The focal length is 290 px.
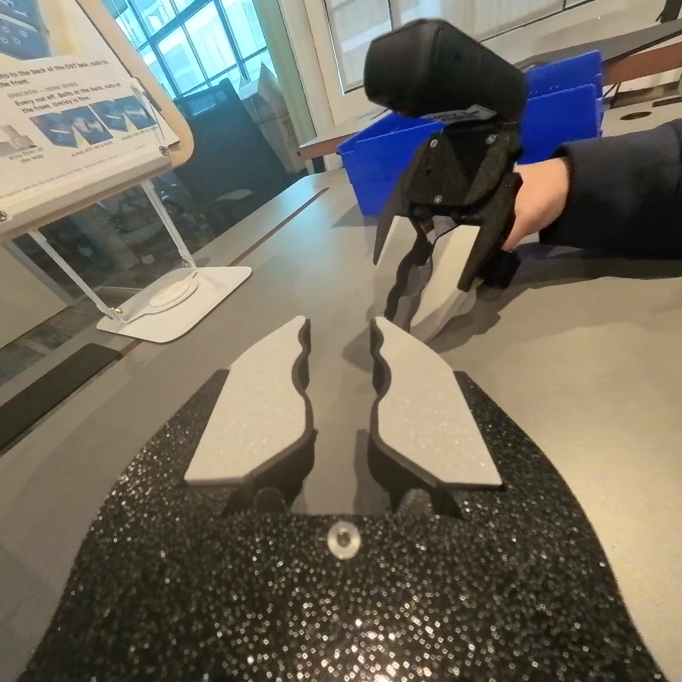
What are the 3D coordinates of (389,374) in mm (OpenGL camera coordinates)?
(16, -11, -93)

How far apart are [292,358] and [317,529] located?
0.188 ft

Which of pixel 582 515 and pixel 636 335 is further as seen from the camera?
pixel 636 335

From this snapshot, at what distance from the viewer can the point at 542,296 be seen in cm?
22.5

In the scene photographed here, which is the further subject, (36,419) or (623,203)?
(36,419)

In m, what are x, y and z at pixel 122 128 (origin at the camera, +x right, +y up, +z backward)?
(-0.268, 0.260, -0.350)

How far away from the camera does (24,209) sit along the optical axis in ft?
0.891

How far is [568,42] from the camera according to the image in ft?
7.981

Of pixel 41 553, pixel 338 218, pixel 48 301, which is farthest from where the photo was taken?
pixel 48 301

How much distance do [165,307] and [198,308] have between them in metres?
0.064

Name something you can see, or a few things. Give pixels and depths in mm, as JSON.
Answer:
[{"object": "dark sleeve", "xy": [620, 195], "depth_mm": 193}, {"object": "blue bin", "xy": [384, 166], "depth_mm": 386}, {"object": "white stand", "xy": [173, 295], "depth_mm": 421}]

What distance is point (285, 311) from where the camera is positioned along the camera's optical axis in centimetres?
32.0

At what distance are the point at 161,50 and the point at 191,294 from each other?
19.069ft

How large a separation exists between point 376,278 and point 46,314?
3918mm

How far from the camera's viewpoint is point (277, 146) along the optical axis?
368.0cm

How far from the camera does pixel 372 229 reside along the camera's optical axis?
1.370 ft

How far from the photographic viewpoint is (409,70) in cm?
12.8

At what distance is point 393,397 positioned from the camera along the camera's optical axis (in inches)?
3.31
